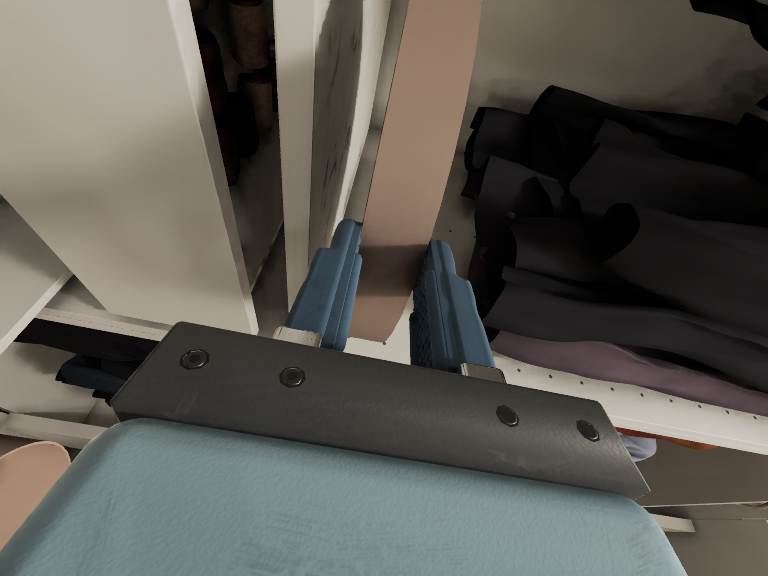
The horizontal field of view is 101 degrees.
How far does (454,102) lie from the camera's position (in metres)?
0.13

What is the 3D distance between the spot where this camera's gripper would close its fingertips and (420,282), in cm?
2.2

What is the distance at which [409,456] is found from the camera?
0.180 feet

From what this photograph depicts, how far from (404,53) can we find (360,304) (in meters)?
0.11

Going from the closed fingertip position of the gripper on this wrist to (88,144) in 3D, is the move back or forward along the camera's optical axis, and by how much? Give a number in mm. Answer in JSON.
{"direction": "forward", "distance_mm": 34}

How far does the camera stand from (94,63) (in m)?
0.15

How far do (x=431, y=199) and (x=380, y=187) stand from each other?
2.2 centimetres

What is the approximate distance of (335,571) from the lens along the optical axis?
3.9cm

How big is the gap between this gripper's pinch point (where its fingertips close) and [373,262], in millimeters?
10

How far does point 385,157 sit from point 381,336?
4.29 inches

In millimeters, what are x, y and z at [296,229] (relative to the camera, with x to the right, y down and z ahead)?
(-62, -41, 225)

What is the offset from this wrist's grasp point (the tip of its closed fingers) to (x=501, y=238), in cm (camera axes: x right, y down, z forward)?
(16.5, -5.5, 30.5)

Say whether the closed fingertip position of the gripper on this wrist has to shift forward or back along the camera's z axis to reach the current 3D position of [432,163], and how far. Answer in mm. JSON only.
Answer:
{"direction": "back", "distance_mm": 23}

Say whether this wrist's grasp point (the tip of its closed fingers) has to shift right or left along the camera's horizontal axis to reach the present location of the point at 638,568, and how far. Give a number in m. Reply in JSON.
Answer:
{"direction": "right", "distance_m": 0.035}

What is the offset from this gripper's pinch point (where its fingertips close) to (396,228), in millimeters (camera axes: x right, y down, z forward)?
(3, -10, -14)

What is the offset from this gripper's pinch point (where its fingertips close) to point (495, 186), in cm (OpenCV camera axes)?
(15.5, -12.8, 29.9)

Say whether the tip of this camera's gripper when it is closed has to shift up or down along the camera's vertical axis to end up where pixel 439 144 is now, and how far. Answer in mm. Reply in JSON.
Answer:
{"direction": "up", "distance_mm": 42}

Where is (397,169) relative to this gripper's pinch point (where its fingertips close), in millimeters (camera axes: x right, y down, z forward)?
(3, -33, -23)

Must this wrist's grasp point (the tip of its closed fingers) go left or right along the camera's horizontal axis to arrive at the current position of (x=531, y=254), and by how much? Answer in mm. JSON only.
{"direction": "right", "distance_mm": 164}

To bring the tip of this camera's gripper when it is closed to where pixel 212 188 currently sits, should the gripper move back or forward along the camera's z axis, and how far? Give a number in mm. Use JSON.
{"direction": "forward", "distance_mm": 49}
